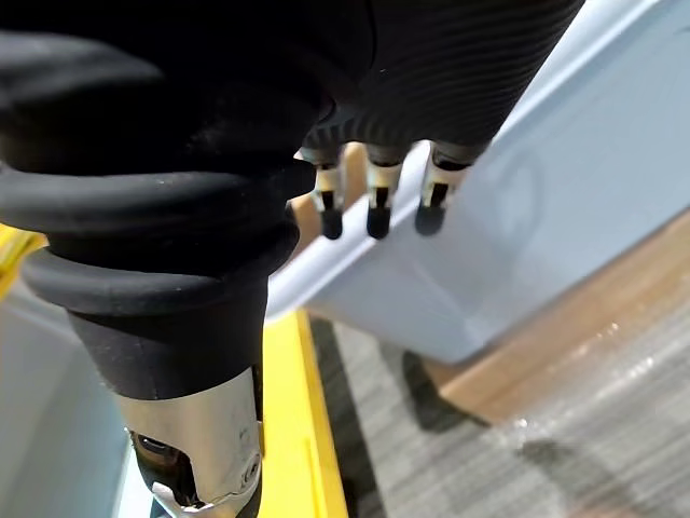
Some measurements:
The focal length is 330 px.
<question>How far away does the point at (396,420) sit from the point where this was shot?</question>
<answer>675 millimeters</answer>
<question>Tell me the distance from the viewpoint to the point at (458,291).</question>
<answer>382 millimeters</answer>
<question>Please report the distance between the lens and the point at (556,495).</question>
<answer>466 millimeters</answer>
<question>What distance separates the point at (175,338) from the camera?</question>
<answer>62 millimeters</answer>
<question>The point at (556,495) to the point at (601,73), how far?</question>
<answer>529 millimeters</answer>
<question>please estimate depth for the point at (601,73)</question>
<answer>246 millimeters</answer>
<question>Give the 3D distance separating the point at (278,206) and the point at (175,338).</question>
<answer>32 millimeters</answer>
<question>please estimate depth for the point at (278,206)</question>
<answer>64 millimeters</answer>
